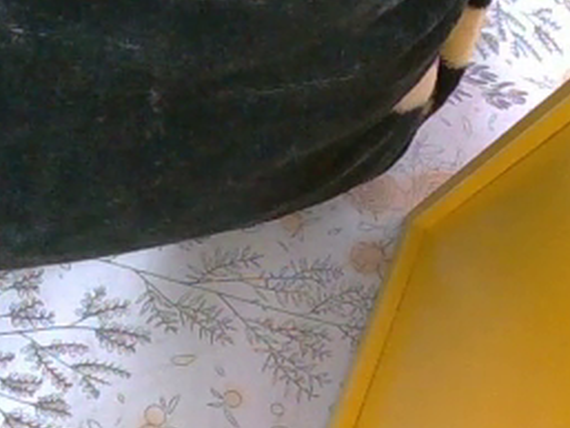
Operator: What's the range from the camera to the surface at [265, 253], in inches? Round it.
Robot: 17 inches
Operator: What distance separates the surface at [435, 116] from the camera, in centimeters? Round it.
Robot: 50 centimeters
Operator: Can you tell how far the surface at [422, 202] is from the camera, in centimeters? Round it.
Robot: 46 centimeters
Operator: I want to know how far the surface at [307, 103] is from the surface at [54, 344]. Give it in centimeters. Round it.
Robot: 18 centimeters
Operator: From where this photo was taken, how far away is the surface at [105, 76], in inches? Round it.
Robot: 9 inches
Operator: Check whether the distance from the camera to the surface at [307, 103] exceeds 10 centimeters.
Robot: yes
